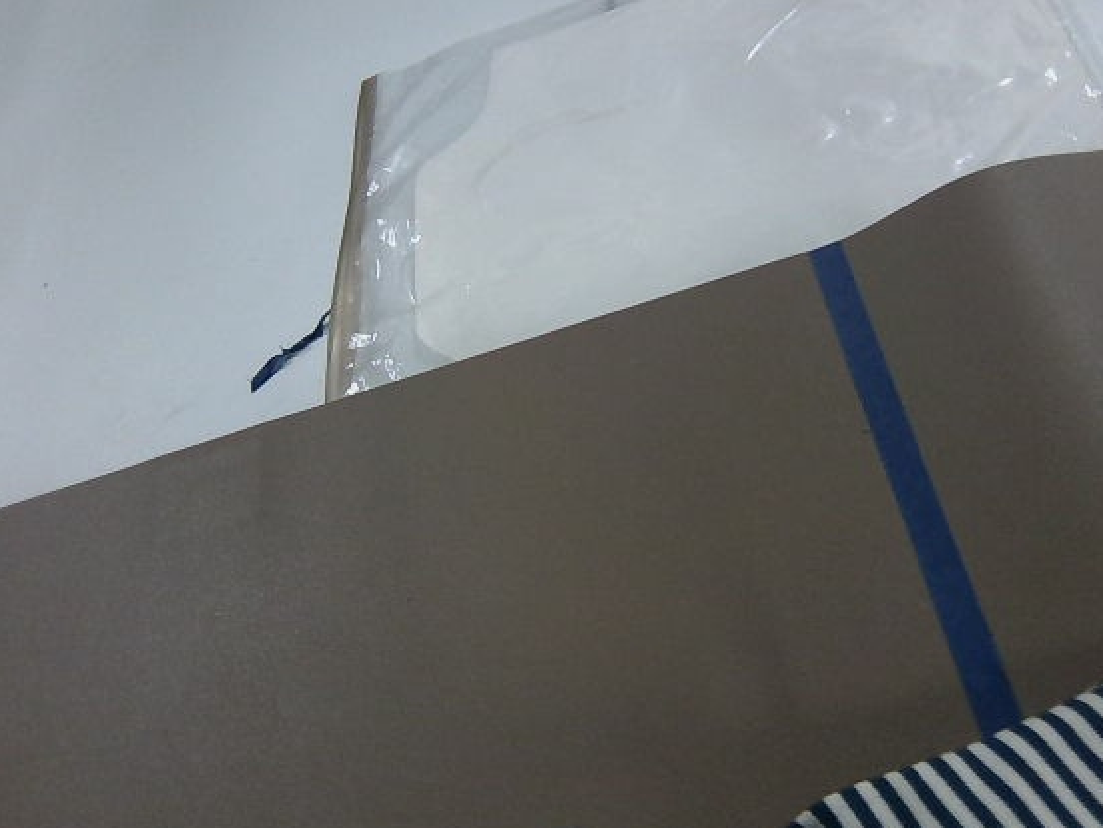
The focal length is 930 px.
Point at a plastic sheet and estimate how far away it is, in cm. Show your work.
Pixel: (659, 138)
Endpoints: (344, 245), (1056, 1)
Size in pixels = sqrt((1056 - 344)**2 + (245 - 1)**2) = 753 px
Physical size ~ 37.5 cm
Distance = focal length * physical size / size in pixels = 930 * 37.5 / 753 = 46.3 cm
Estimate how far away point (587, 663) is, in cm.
24.5
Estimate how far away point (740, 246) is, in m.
0.423
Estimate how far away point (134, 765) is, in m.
0.269
